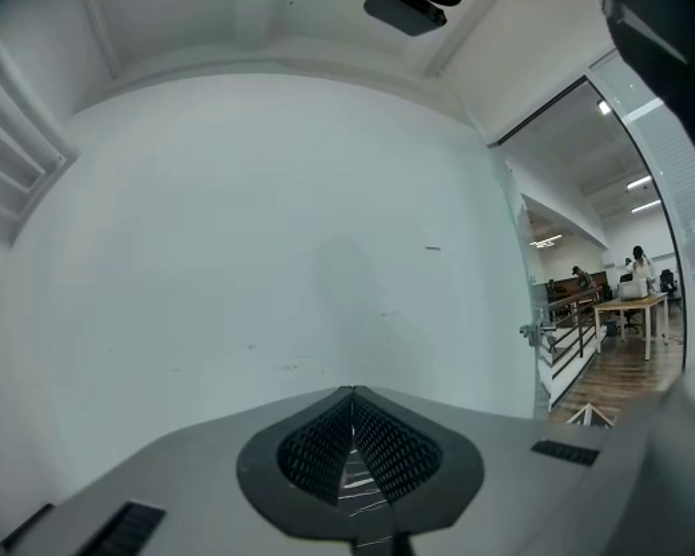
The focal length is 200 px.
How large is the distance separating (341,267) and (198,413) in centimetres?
72.3

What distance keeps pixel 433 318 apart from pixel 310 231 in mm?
618

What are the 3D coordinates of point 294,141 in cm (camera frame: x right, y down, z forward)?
(-22.5, -58.6, 76.6)

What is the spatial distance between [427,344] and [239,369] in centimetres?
72.1

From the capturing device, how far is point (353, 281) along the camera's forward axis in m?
0.74

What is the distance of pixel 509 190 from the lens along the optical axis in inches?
47.18

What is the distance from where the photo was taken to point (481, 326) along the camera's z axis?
0.89 m

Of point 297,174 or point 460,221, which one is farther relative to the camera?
point 460,221

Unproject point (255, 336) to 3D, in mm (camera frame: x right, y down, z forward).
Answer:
(-303, 189, 615)

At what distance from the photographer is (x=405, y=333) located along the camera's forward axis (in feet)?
2.51

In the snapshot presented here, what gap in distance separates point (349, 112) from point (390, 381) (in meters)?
1.26

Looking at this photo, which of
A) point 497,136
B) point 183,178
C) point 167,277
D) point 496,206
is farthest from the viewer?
point 497,136

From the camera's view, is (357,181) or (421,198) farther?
(421,198)

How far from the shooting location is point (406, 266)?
818 mm

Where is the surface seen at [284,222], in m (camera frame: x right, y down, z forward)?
(-0.228, -0.202, 0.704)

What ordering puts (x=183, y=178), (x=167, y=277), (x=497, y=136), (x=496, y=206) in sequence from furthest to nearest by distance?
(x=497, y=136)
(x=496, y=206)
(x=183, y=178)
(x=167, y=277)

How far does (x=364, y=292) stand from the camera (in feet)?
2.45

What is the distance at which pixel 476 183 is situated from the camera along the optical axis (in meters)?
1.07

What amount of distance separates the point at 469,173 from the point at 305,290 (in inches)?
47.39

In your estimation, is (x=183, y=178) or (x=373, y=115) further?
(x=373, y=115)

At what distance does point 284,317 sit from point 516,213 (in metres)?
1.64

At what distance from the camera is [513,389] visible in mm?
903

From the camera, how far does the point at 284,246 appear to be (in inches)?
27.18
